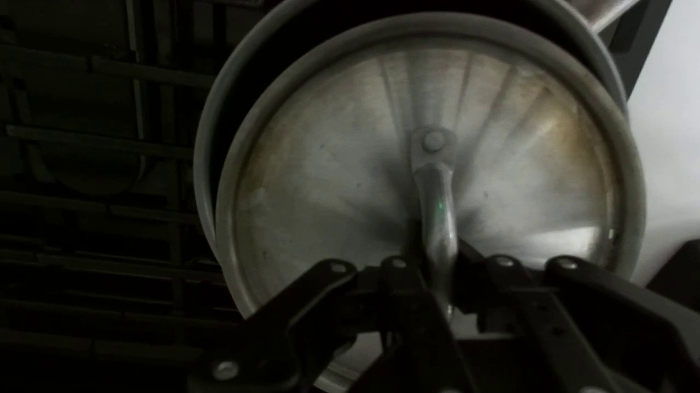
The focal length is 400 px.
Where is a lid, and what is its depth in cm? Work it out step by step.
Location: (419, 71)
Endpoints: (221, 178), (626, 126)
Apparent span = sqrt((626 - 221)^2 + (178 - 126)^2) = 408 px
Physical span: about 16.9 cm
Distance from the camera = focal length * physical span / apparent span = 400 * 16.9 / 408 = 16.6 cm
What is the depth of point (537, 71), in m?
0.159
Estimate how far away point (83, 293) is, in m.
0.338
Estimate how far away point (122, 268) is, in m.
0.325
